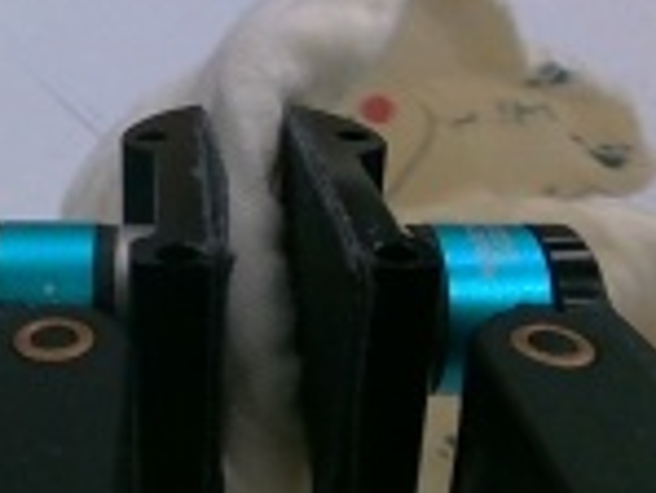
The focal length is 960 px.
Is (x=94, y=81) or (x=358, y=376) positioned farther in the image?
(x=94, y=81)

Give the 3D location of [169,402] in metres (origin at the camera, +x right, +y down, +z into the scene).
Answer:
(-0.013, 0.012, 0.077)

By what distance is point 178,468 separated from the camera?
7.9cm

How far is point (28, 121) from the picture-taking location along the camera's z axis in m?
0.262

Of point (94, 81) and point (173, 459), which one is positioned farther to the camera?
point (94, 81)

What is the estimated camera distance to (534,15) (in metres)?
0.406

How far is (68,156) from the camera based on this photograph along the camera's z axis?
0.841 feet

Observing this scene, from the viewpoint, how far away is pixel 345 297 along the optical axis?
79 mm

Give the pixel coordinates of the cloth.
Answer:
(451, 37)

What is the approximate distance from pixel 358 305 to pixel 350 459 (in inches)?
0.56

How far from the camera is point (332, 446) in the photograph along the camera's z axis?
0.084 meters

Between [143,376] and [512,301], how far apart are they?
30 millimetres

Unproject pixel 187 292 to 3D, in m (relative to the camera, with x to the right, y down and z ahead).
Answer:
(-0.011, 0.004, 0.074)

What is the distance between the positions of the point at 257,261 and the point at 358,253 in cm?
1.9

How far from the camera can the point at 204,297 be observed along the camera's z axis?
2.94 inches

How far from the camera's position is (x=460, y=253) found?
0.081 meters
